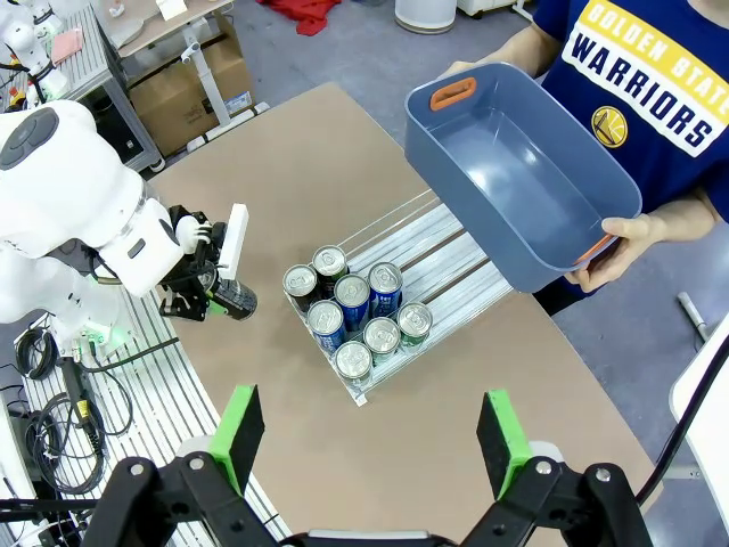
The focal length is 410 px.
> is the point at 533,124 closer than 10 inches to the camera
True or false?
False.
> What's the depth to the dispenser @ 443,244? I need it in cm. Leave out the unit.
77.2
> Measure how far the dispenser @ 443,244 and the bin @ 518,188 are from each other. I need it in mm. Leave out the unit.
243
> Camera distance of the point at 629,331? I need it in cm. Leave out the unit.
163.1
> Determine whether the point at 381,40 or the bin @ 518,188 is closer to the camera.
bin @ 518,188
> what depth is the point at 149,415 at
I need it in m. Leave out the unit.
0.794
